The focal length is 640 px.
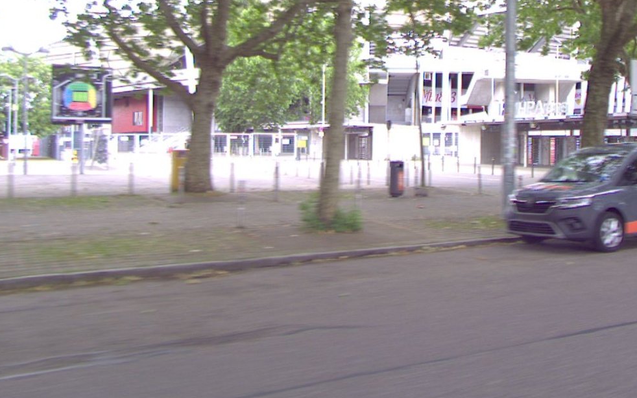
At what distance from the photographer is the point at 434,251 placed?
10.2 meters

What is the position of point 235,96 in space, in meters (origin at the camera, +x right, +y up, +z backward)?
(-10.23, 12.33, -80.05)

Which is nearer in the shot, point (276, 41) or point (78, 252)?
point (78, 252)

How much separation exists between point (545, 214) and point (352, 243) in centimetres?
316

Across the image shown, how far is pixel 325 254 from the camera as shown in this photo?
1001 cm

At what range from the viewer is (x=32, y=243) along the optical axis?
33.4 ft

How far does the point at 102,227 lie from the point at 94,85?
22853mm

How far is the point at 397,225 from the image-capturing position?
1239 cm

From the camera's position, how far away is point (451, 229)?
12045 mm

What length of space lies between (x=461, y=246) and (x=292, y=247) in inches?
111

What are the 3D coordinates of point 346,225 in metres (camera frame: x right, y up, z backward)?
(0.54, -0.46, -11.83)

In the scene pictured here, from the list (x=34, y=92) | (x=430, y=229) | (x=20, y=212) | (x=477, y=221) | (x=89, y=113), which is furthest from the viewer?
(x=34, y=92)

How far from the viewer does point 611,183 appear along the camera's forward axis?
10.3m

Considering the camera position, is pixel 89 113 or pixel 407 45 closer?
pixel 407 45

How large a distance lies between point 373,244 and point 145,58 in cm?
1092

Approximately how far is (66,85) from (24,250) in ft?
81.0

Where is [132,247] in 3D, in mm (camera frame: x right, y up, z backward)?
(-2839, -699, -10110)

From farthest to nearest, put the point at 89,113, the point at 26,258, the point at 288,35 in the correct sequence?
1. the point at 89,113
2. the point at 288,35
3. the point at 26,258

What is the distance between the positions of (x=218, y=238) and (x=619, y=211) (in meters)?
6.64

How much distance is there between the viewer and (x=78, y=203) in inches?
618

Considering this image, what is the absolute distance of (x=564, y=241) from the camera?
10926mm

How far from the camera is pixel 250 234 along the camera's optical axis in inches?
442
